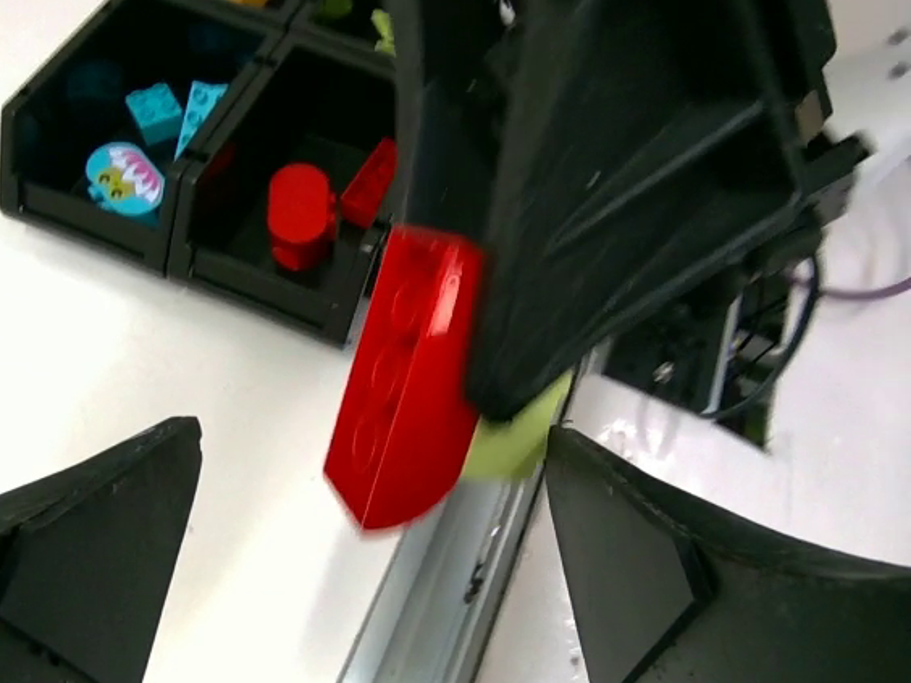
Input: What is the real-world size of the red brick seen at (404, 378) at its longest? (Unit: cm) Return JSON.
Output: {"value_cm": 6.5}
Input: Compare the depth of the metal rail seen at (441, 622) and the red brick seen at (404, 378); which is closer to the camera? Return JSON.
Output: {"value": "red brick"}
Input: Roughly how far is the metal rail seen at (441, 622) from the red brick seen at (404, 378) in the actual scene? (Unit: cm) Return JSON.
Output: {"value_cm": 26.6}
